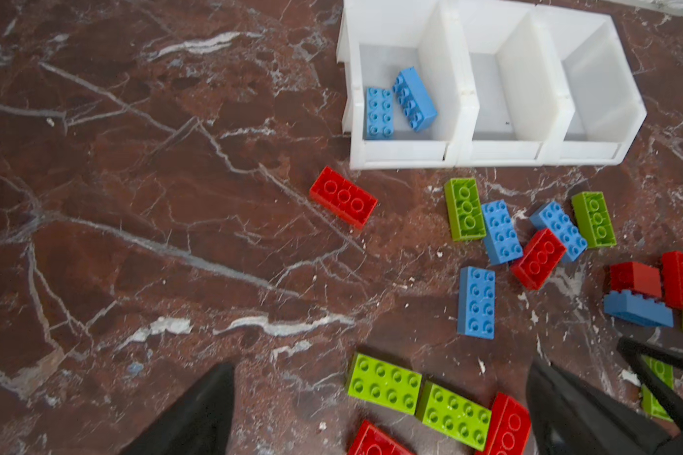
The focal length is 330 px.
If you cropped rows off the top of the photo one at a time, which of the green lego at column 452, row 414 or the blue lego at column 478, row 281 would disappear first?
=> The blue lego.
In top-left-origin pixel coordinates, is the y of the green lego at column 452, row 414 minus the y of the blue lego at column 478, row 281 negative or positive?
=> Positive.
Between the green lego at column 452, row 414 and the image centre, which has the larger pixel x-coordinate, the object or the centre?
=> The object.
